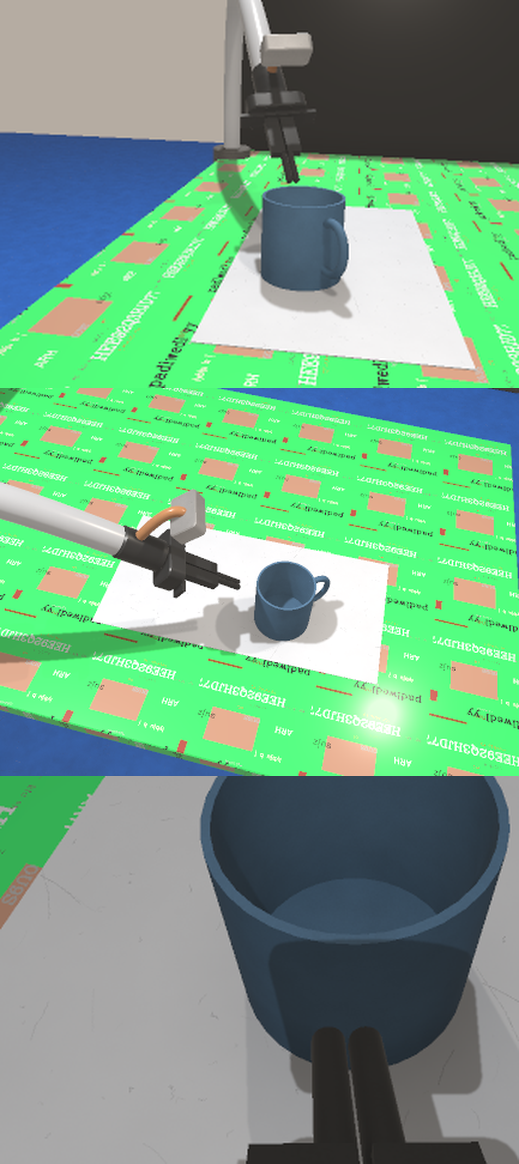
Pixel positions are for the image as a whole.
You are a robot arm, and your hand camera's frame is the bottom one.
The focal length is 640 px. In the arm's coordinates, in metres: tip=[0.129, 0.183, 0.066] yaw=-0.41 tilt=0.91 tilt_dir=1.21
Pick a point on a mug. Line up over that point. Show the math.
Mug: pixel (354, 868)
Spot straight below the gripper: (349, 1141)
Gap right in the picture ≈ 0.007 m
Gap up in the picture ≈ 0.114 m
Picture right, in the arm's axes = (cos(yaw), sin(yaw)) = (cos(-0.41), sin(-0.41)) = (0.917, -0.399)
Picture up, in the arm's axes = (-sin(yaw), cos(yaw)) = (0.399, 0.917)
Move = gap right * picture right + gap up * picture up = 0.007 * (0.917, -0.399) + 0.114 * (0.399, 0.917) = (0.052, 0.102) m
Goal = tip + move = (0.129, 0.183) + (0.052, 0.102) = (0.181, 0.285) m
Length of the move = sqrt(0.052^2 + 0.102^2) = 0.114 m
Already lined up (within 0.02 m)? 0.114 >= 0.02, so no
